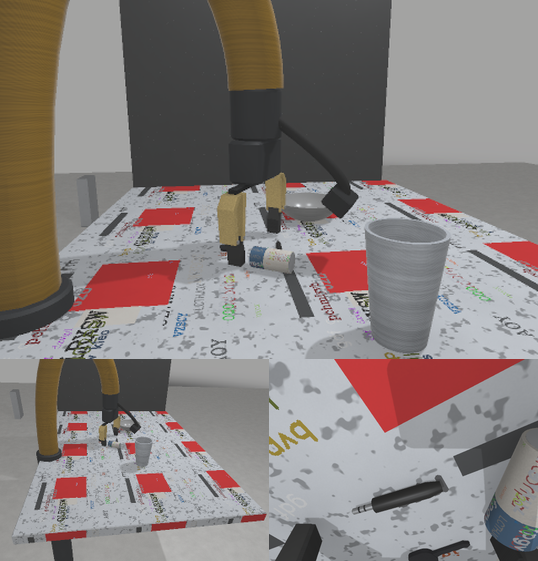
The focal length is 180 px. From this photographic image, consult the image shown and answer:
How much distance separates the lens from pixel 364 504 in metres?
0.104

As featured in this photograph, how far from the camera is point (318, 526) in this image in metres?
0.116

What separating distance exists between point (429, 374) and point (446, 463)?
0.134 ft

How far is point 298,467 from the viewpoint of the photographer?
0.286ft

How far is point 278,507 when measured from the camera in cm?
10.4

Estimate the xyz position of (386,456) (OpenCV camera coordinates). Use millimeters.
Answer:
(-8, -2, 84)

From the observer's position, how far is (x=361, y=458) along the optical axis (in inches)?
3.34

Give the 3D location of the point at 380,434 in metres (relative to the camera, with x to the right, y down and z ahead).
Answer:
(-0.010, -0.011, 0.078)

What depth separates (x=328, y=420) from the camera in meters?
0.073

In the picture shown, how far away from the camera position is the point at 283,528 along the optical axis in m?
0.117

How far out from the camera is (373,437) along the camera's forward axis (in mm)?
78

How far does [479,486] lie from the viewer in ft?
0.321

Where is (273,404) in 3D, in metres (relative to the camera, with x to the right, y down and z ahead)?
(-0.050, -0.021, 0.068)
